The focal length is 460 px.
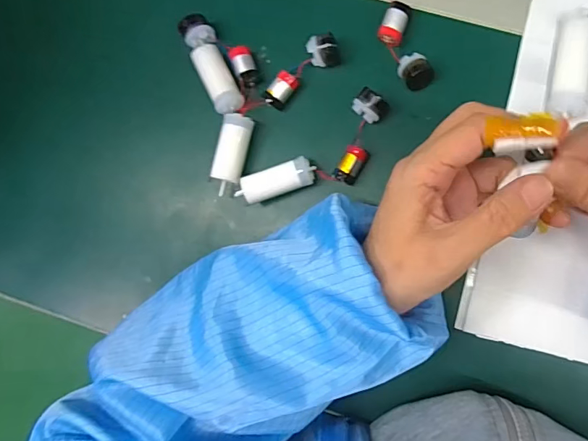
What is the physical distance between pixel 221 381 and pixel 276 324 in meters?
0.042

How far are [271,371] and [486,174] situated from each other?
16.4 centimetres

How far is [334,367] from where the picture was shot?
25.0 cm

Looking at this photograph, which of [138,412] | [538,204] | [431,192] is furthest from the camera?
[138,412]

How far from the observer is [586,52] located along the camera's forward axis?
0.203 metres

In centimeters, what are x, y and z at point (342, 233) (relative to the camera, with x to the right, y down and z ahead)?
(2.7, 0.7, 23.9)

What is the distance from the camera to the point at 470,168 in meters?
0.250

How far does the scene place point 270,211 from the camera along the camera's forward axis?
0.355 meters

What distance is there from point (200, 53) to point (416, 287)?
23.8cm

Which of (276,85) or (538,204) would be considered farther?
(276,85)

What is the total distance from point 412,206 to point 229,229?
168 mm

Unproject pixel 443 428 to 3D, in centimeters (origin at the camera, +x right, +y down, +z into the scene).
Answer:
(9.0, 12.4, 26.6)

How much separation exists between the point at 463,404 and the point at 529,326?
0.073 metres

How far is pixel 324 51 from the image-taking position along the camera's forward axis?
0.329 m

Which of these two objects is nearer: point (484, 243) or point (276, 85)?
point (484, 243)

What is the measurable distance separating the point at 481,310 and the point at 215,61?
261 millimetres

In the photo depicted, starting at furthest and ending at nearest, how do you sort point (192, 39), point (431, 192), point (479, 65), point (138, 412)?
point (192, 39) → point (479, 65) → point (138, 412) → point (431, 192)

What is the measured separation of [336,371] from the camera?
249mm

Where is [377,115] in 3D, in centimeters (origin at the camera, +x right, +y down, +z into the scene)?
(6.1, -7.5, 31.9)

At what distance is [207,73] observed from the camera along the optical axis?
1.144ft

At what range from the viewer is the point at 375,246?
23.6 centimetres

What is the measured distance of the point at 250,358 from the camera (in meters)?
0.265

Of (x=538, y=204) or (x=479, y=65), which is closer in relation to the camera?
(x=538, y=204)
